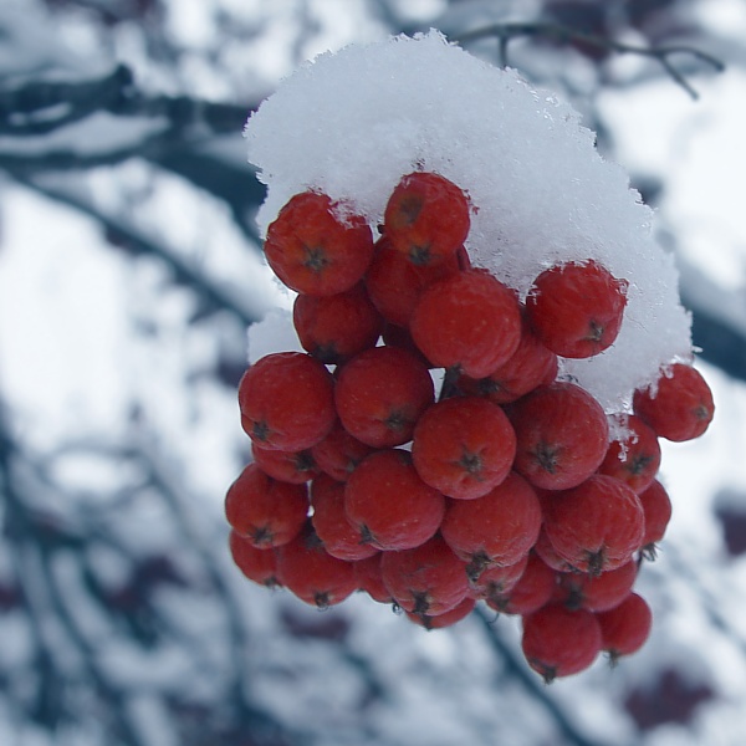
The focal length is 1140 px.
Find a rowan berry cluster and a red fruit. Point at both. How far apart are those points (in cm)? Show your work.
Rowan berry cluster: at (460, 444), depth: about 9.7 cm
Red fruit: at (468, 323), depth: about 9.6 cm
Gap across the image: about 1.0 cm
Depth gap = 9.7 - 9.6 = 0.1 cm
Total distance = sqrt(gap across the image^2 + depth gap^2) = sqrt(1.0^2 + 0.1^2) = 1.0 cm
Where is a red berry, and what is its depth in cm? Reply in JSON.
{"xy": [318, 245], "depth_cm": 9.9}
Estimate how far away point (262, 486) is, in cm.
11.6
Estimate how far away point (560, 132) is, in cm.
11.2
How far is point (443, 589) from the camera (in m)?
0.11
